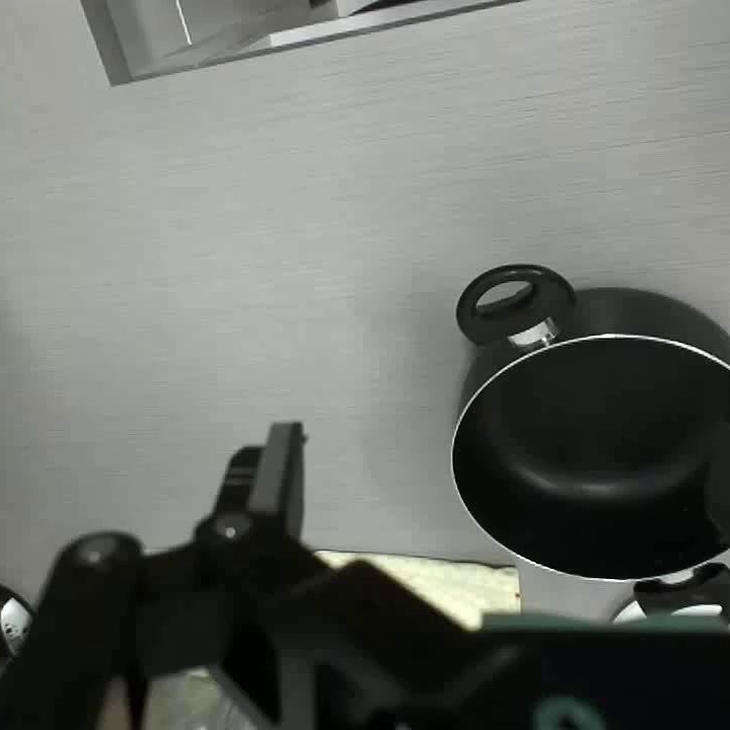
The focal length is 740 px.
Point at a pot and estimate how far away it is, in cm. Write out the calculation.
Position in the image: (608, 376)
Edges: (567, 573), (636, 290)
Apparent span = √((636 - 567)² + (573 - 290)²) = 291 px
Real span ≈ 25.6 cm
Distance = focal length · real span / apparent span = 740 · 25.6 / 291 = 65.1 cm
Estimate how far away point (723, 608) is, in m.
0.63
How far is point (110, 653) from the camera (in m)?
0.09
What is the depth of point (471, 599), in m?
0.84
